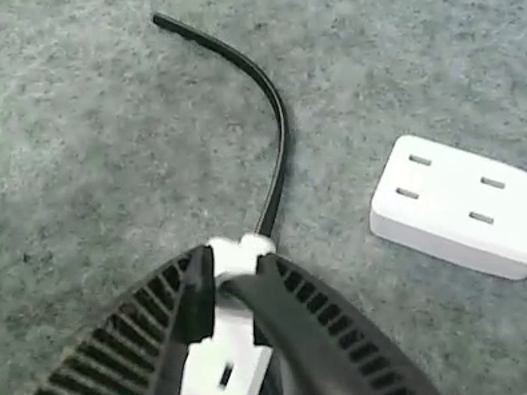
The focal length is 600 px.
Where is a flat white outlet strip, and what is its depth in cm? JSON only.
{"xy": [466, 207], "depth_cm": 17.3}
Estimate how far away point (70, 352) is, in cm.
9.3
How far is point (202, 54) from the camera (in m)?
0.24
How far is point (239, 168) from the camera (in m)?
0.21
